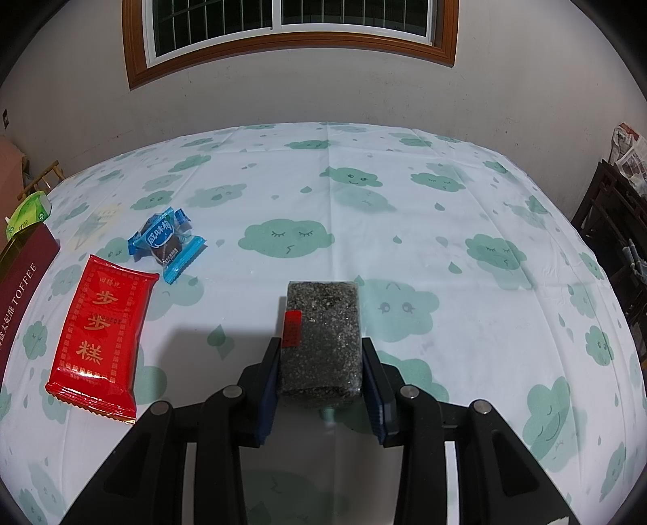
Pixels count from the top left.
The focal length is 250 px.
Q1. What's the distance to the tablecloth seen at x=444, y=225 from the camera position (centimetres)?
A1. approx. 19.9 centimetres

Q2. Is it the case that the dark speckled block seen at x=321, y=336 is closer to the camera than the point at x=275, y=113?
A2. yes

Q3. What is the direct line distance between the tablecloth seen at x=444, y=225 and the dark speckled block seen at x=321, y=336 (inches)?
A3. approx. 6.4 inches

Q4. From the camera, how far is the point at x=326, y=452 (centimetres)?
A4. approx. 9.3 centimetres

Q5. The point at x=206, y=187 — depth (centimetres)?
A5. approx. 24.5 centimetres

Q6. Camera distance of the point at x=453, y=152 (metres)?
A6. approx. 0.342 metres

